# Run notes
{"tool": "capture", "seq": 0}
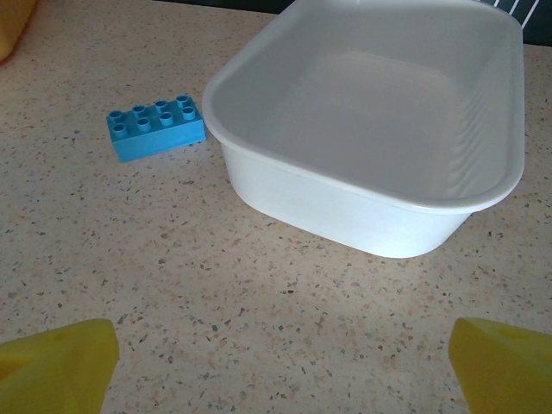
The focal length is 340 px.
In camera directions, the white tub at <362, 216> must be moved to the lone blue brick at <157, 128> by 12.5 centimetres to the left, 6.0 centimetres up and 7.0 centimetres forward.
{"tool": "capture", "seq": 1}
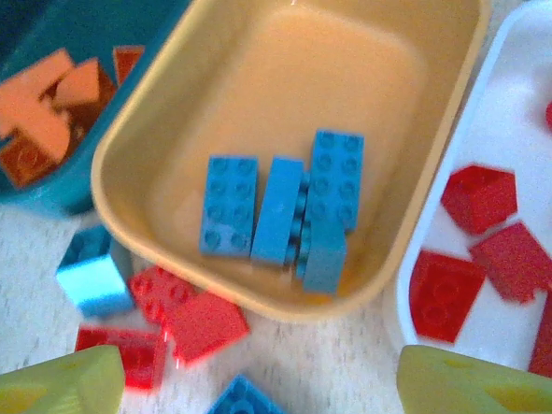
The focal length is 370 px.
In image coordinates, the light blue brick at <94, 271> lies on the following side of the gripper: left.
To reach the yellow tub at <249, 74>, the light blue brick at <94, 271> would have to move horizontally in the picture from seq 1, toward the right.
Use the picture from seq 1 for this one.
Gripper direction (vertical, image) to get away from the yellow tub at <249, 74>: down.
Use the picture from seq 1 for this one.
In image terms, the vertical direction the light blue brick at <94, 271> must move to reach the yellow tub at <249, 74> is up.
